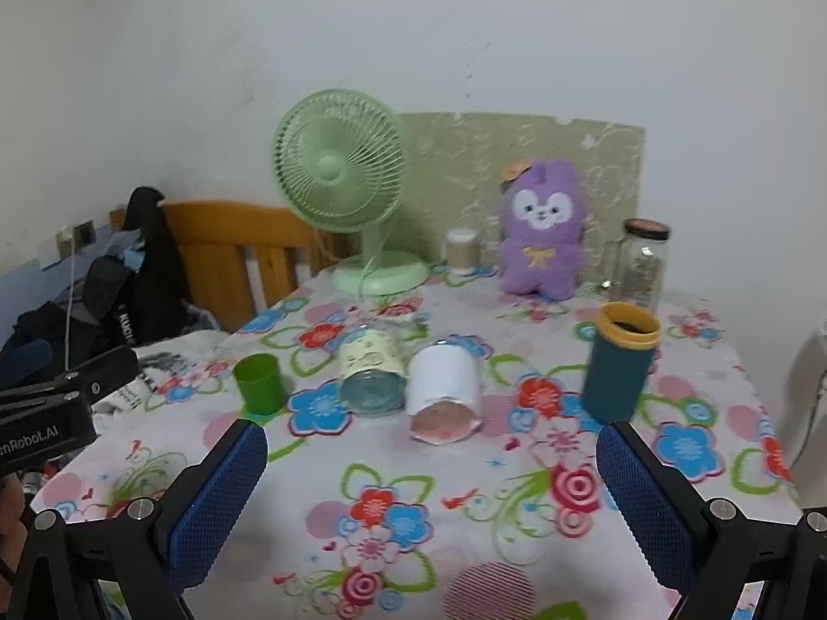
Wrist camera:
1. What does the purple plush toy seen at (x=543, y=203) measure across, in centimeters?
~12.6 cm
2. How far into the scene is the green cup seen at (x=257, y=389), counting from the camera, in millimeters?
~364 mm
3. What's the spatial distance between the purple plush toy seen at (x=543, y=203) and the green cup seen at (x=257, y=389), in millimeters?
~478 mm
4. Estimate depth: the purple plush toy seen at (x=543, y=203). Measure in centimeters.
~58.3 cm
